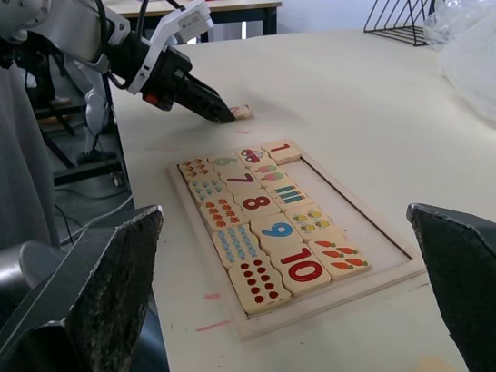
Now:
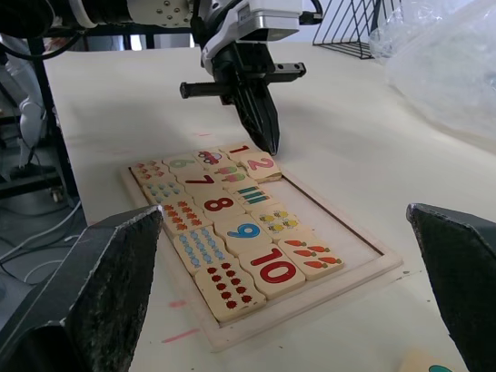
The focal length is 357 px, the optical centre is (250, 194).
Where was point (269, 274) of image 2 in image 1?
[296, 272]
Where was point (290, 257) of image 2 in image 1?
[318, 257]
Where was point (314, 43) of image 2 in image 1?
[366, 29]
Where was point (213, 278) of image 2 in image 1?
[245, 273]
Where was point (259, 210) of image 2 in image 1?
[293, 209]
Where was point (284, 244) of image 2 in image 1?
[314, 244]
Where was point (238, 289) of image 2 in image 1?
[266, 286]
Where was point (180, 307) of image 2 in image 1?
[214, 298]
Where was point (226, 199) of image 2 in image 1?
[264, 197]
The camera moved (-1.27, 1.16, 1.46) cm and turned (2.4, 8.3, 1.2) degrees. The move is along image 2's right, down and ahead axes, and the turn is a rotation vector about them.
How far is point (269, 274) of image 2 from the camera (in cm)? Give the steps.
In image 1: (296, 272)
Lens distortion: small
With the camera's turn undone = (296, 272) rotated by (-2.4, -8.3, -1.2) degrees = (246, 287)
Shift in x = 246 − 269 = -23 px
Pixels from centre = 246 − 250 = -4 px
Depth = (focal length × move right − pixels from centre × move ahead) ÷ shift = (357 × (-1.27) − (-4) × 1.46) ÷ (-23) = (-453.39 − (-5.84)) ÷ (-23) = -447.55 ÷ (-23) = 19.5 cm
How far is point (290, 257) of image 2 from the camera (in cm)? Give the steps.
In image 1: (318, 257)
Lens distortion: small
With the camera's turn undone = (318, 257) rotated by (-2.4, -8.3, -1.2) degrees = (267, 270)
Shift in x = 267 − 290 = -23 px
Pixels from centre = 267 − 250 = 17 px
Depth = (focal length × move right − pixels from centre × move ahead) ÷ shift = (357 × (-1.27) − 17 × 1.46) ÷ (-23) = (-453.39 − 24.82) ÷ (-23) = -478.21 ÷ (-23) = 20.8 cm
